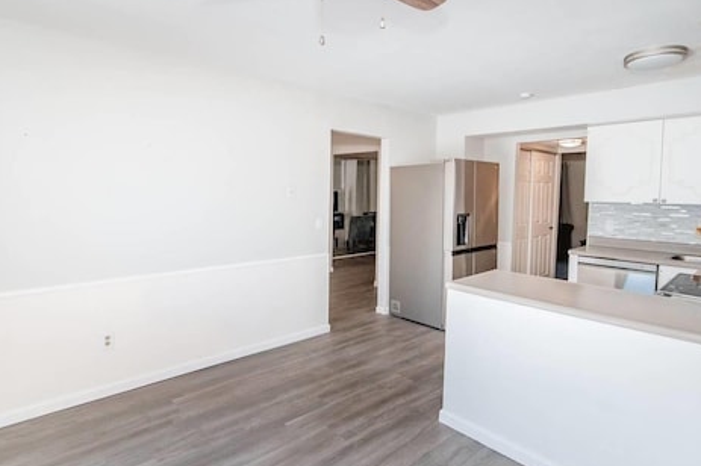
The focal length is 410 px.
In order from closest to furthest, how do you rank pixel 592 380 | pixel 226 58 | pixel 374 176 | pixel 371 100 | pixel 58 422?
pixel 592 380 → pixel 58 422 → pixel 226 58 → pixel 371 100 → pixel 374 176

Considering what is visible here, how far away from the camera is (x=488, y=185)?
4.83m

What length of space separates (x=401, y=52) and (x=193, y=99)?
5.31 ft

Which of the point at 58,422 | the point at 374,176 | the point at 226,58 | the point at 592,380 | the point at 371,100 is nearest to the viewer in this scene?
the point at 592,380

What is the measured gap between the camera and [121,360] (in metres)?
2.93

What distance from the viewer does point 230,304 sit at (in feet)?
11.5

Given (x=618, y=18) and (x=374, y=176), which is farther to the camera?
(x=374, y=176)

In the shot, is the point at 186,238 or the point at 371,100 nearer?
the point at 186,238

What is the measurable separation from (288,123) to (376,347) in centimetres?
224

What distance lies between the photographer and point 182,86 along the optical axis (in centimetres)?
306

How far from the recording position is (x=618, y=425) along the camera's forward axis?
202 cm

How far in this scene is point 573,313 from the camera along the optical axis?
2.11 metres

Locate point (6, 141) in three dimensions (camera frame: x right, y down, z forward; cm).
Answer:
(-204, -55, 235)

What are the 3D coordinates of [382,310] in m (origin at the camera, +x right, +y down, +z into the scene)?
(0.37, 0.93, 5.05)

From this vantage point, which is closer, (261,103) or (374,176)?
(261,103)

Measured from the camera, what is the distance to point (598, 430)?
209cm

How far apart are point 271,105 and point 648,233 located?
13.1 ft

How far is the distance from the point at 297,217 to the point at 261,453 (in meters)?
2.11

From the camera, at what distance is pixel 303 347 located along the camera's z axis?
3.89m

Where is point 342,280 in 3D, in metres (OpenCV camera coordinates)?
(-0.14, 0.75, 6.65)

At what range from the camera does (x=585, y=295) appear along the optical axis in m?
2.37

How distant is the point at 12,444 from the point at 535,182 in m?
6.13

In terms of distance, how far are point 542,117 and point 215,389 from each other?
413 cm
